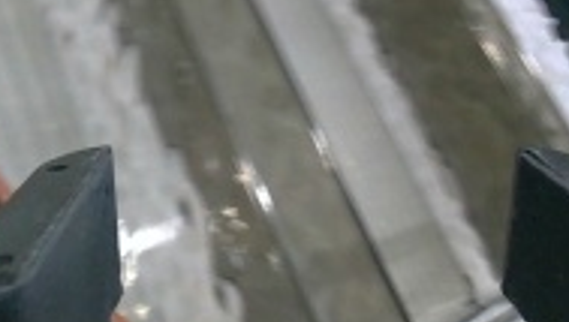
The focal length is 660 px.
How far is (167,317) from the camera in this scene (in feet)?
0.735

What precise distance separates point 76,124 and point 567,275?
19.9 centimetres

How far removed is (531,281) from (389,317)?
107 mm

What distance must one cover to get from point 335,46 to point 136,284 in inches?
7.93

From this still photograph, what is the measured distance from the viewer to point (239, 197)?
189mm

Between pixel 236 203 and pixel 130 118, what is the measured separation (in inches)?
2.25

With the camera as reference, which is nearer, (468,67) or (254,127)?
(254,127)

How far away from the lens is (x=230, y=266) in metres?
0.196

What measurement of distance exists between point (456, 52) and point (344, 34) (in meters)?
0.072

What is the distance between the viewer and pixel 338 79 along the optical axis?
36.5 cm

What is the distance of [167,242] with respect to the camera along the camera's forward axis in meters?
0.217

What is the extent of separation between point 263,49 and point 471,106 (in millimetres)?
159

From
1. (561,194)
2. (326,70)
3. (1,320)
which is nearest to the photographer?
(1,320)

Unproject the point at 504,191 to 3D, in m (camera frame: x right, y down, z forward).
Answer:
(0.111, 0.015, 0.335)

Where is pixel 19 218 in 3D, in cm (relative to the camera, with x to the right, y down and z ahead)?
(-3.2, 0.7, 7.7)

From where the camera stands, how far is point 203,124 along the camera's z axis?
197 mm

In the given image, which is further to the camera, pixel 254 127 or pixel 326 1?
pixel 326 1

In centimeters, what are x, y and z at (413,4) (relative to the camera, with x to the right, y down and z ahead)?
(7.0, -8.5, 35.4)

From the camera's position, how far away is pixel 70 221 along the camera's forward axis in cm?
7.9

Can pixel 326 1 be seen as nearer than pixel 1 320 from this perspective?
No

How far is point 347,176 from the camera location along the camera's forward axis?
13.02 inches

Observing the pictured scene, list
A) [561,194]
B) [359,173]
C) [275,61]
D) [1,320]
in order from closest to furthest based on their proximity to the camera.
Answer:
[1,320]
[561,194]
[275,61]
[359,173]

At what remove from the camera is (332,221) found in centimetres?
21.1
